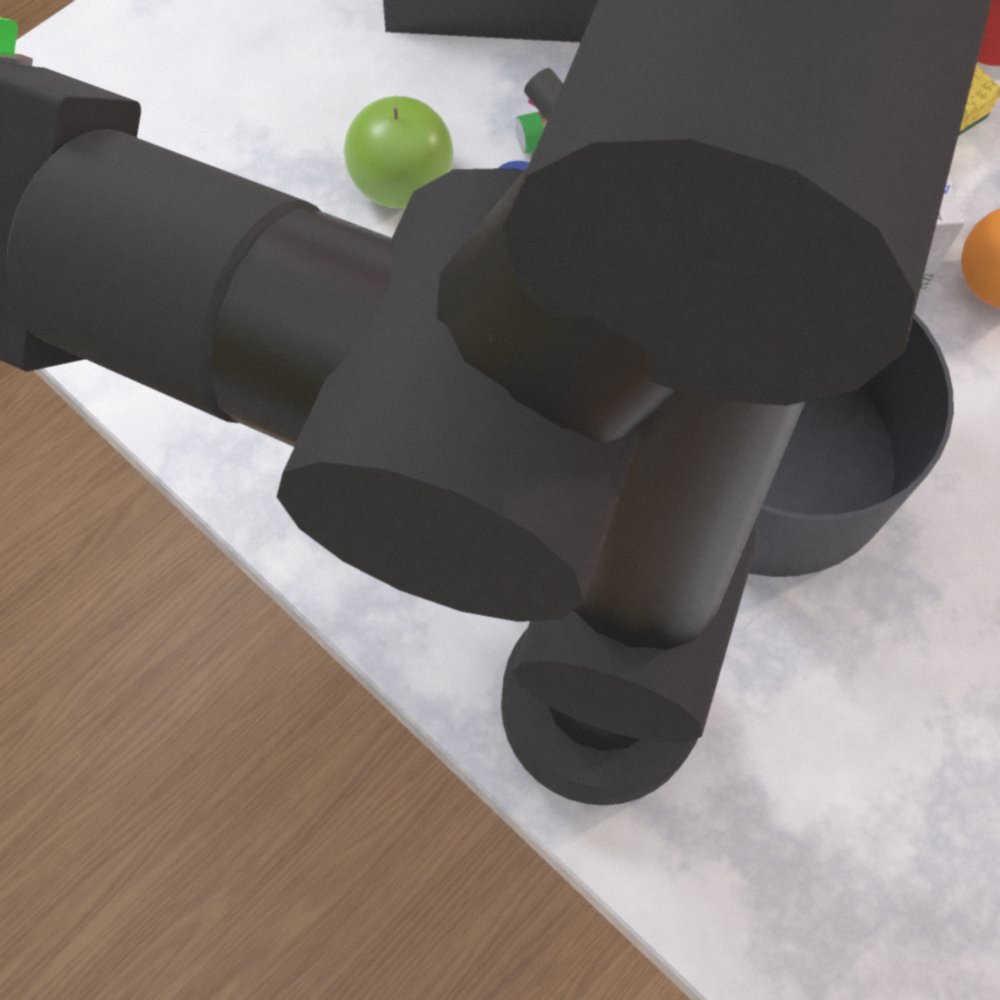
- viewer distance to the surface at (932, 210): 24.8 centimetres
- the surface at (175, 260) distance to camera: 34.5 centimetres
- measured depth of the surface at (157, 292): 34.7 centimetres
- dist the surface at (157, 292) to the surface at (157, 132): 60.3 centimetres
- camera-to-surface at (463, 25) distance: 92.8 centimetres
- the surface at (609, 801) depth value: 69.5 centimetres
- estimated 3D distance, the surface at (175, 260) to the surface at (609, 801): 44.6 centimetres
